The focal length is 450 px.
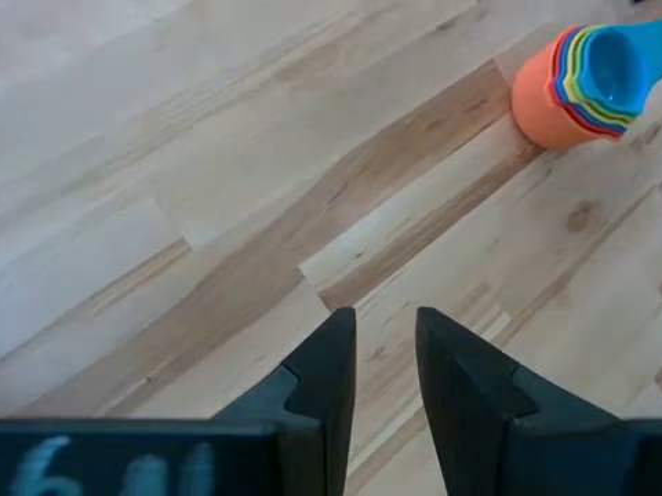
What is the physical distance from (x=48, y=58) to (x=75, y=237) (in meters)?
0.106

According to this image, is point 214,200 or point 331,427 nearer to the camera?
point 331,427

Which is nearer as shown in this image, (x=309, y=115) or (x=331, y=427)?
(x=331, y=427)

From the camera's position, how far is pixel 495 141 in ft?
1.157

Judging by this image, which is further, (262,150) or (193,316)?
(262,150)

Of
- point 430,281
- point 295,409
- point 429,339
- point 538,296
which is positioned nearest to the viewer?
point 295,409

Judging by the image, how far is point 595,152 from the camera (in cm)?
38.3

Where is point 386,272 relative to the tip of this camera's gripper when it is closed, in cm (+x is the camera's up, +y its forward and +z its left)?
(0.3, 20.6, -2.5)

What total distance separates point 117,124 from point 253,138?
80 millimetres

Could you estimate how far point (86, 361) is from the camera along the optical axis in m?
0.257

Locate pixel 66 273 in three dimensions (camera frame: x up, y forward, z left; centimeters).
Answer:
(-1.4, 25.8, 14.9)

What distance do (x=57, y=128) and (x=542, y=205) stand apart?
0.348 metres

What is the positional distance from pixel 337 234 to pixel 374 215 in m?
0.031

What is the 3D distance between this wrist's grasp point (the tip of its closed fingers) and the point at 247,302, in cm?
19.0

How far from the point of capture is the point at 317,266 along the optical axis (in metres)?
0.301

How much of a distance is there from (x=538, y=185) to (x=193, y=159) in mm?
269

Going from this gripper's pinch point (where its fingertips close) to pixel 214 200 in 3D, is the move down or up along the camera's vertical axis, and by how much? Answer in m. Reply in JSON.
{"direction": "up", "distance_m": 0.050}

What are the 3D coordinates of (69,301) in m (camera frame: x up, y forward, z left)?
(-0.030, 0.257, 0.148)

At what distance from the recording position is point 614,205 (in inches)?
15.11

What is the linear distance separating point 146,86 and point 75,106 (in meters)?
0.042

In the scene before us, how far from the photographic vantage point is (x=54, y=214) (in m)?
0.259

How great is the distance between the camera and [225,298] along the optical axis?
28.2cm

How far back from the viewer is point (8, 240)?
25.2 cm

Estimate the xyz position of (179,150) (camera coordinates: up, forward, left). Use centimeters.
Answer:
(6.0, 28.2, 9.4)

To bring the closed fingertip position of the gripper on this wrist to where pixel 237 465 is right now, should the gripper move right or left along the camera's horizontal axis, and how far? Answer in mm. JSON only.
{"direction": "left", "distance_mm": 23}

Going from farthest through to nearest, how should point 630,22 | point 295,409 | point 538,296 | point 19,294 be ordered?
point 630,22
point 538,296
point 19,294
point 295,409

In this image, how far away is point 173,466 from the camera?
37 millimetres
